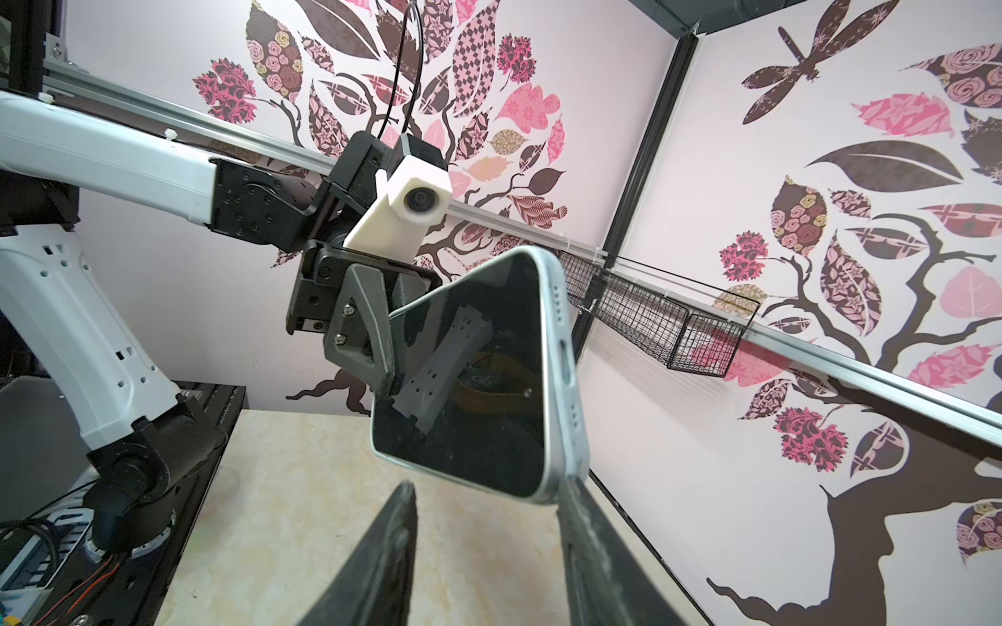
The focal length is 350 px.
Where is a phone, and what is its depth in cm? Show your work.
Location: (478, 418)
Edges: (459, 278), (485, 490)
Span in pixels = √((485 - 459)² + (490 - 278)²) = 214 px
Real span ≈ 7.6 cm
Distance = focal length × real span / span in pixels = 350 × 7.6 / 214 = 12.4 cm
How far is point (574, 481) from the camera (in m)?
0.089
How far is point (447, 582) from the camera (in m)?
0.466
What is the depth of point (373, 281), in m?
0.229
